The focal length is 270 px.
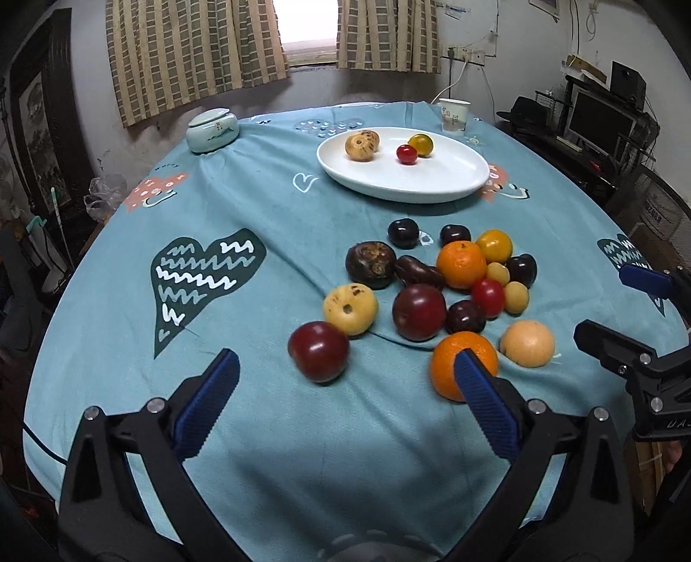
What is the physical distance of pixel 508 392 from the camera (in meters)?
0.071

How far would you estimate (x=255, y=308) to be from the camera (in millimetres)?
215

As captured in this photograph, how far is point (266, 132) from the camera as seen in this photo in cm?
54.2

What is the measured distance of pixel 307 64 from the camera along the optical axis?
907mm

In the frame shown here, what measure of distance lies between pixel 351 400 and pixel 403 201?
21.8 centimetres

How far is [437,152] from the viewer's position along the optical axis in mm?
406

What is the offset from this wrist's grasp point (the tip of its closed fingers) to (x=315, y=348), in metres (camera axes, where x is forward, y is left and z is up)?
(0.023, 0.018, -0.009)

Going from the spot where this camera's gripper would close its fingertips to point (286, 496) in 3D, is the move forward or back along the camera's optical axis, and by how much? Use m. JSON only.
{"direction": "back", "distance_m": 0.018}

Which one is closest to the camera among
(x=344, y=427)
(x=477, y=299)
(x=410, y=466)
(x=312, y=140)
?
(x=410, y=466)

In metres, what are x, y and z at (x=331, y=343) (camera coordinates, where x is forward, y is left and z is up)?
(0.157, 0.008, -0.042)

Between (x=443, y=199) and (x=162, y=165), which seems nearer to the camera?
(x=443, y=199)

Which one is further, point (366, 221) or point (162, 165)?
point (162, 165)

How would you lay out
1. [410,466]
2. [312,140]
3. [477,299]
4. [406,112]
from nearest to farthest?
[410,466]
[477,299]
[312,140]
[406,112]

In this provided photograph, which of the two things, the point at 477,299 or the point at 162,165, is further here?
the point at 162,165

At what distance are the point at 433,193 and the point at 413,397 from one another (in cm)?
20.9

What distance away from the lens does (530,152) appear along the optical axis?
448mm

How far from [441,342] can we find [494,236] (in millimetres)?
127

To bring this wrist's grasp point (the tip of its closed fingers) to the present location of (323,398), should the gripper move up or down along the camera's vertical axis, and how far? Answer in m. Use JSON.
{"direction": "down", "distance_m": 0.047}

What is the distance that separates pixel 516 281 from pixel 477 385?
6.47 inches

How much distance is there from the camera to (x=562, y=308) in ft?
0.630

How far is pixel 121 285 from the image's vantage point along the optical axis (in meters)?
0.235

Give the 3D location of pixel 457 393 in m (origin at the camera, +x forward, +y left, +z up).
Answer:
(0.138, -0.067, -0.072)

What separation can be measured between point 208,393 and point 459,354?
0.103 metres

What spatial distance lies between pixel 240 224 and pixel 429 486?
311 mm

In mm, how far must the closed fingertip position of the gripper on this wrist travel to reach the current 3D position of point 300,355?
39

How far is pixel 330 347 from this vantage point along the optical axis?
155 millimetres

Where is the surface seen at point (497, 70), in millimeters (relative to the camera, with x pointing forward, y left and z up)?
(923, -814, 1088)
